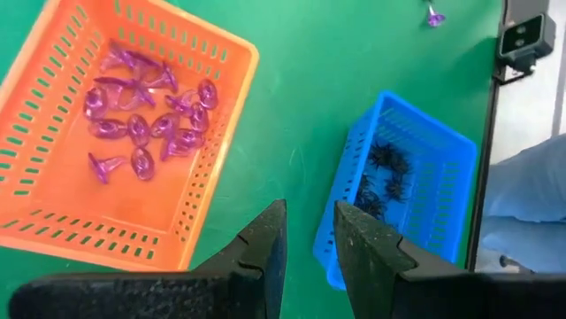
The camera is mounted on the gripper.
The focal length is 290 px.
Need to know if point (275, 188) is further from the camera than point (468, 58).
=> no
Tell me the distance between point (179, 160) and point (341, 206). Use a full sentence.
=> The distance separating point (179, 160) and point (341, 206) is roughly 6.1in.
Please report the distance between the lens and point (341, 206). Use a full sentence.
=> In this image, the depth of point (341, 206) is roughly 3.9in.
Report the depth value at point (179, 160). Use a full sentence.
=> In this image, the depth of point (179, 160) is roughly 8.6in.
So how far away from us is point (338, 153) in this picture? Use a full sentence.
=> Looking through the camera, point (338, 153) is about 10.7in away.
